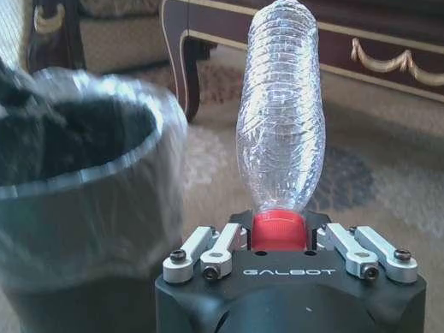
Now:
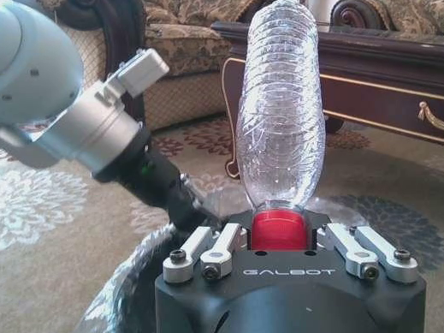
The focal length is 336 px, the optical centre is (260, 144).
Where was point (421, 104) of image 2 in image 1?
[353, 43]
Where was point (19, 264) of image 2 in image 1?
out of view
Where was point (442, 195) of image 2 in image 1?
[382, 141]
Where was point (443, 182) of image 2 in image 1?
[386, 129]
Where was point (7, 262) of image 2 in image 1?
out of view
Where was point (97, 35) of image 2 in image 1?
out of view
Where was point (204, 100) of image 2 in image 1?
[151, 45]
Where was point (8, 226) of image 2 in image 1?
out of view
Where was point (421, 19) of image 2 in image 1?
out of view
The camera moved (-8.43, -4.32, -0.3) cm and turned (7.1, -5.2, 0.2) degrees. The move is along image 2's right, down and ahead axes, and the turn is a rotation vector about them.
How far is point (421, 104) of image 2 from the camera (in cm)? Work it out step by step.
In image 1: (353, 43)
Lens distortion: small
Corrected for the turn = (353, 43) rotated by (-7.1, 5.2, -0.2) degrees = (383, 84)
Shift in x = 383 − 421 = -38 px
Pixels from centre = 383 − 260 = 123 px
Depth = (focal length × move right − pixels from centre × move ahead) ÷ shift = (336 × (-8.43) − 123 × (-0.3)) ÷ (-38) = (-2832.48 − (-36.9)) ÷ (-38) = -2795.58 ÷ (-38) = 73.6 cm
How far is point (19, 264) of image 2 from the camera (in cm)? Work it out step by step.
In image 1: out of view, so can't triangulate
Depth ≈ 73.0 cm
